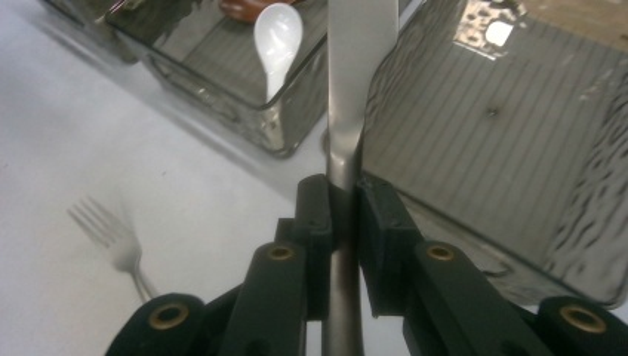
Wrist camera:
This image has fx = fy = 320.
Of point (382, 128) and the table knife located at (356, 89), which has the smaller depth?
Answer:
For point (382, 128) versus the table knife located at (356, 89), closer to the camera is the table knife located at (356, 89).
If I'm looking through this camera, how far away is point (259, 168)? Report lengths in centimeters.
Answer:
The estimated depth of point (259, 168) from the camera is 26.0 cm.
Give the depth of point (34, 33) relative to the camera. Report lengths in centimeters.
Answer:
Point (34, 33) lies at roughly 34.0 cm from the camera.
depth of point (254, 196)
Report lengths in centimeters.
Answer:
Point (254, 196) lies at roughly 25.2 cm from the camera.
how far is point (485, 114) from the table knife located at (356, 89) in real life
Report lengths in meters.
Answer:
The distance separating the table knife located at (356, 89) and point (485, 114) is roughly 0.222 m.
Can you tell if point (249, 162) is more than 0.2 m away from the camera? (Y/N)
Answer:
Y
